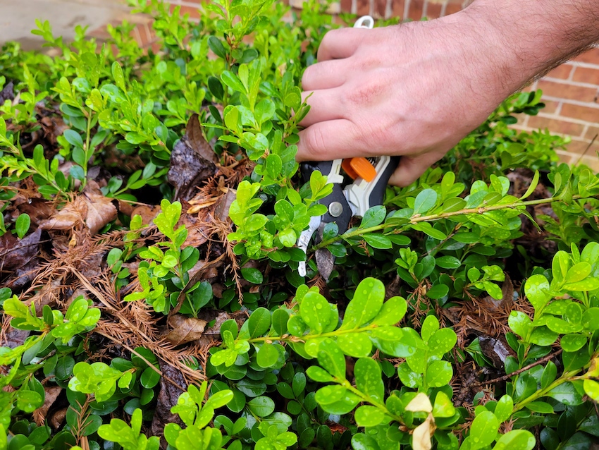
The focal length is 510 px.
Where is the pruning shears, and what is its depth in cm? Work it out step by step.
Position in the image: (346, 193)
Edges: (320, 274), (373, 20)
Size in pixels = sqrt((373 - 320)^2 + (274 - 20)^2) = 259 px
True size ≈ 18.4 cm
Distance = focal length * true size / size in pixels = 510 * 18.4 / 259 = 36.2 cm
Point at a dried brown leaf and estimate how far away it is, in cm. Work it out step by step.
Position in the image: (191, 162)
Edges: (184, 199), (196, 116)
Size in pixels = sqrt((196 - 184)^2 + (199 - 116)^2) = 84 px
True size ≈ 5.5 cm
Distance = focal length * true size / size in pixels = 510 * 5.5 / 84 = 33.4 cm
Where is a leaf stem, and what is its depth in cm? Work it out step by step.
Position in the image: (446, 214)
Edges: (315, 246), (594, 195)
Size in pixels = sqrt((594 - 315)^2 + (246 - 195)^2) = 284 px
True size ≈ 15.8 cm
Distance = focal length * true size / size in pixels = 510 * 15.8 / 284 = 28.4 cm
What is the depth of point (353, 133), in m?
0.37
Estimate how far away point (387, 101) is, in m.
0.38
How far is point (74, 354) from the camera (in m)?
0.28
